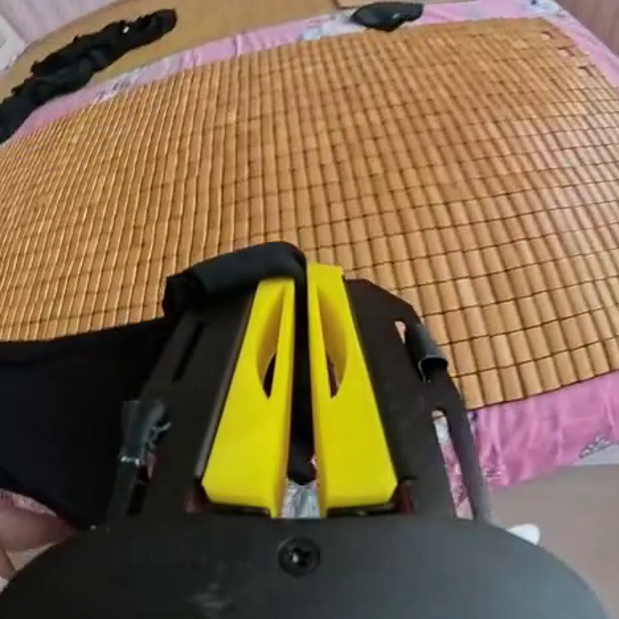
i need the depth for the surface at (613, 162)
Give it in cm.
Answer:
40.0 centimetres
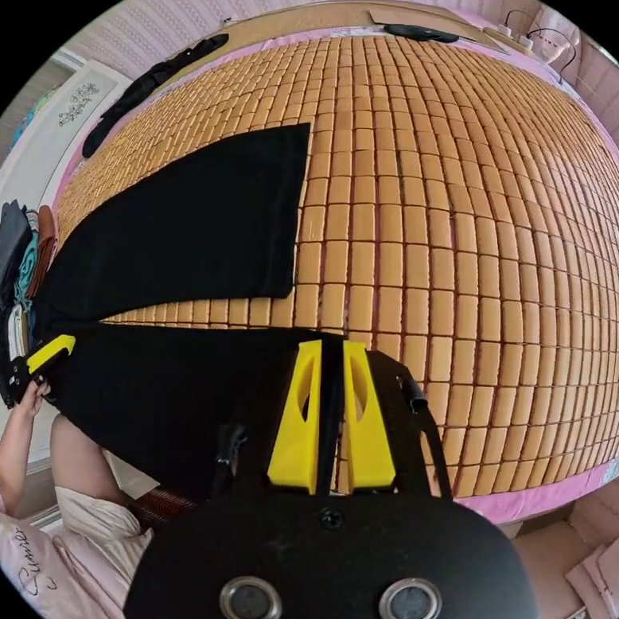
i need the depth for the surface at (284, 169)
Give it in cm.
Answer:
19.5 centimetres
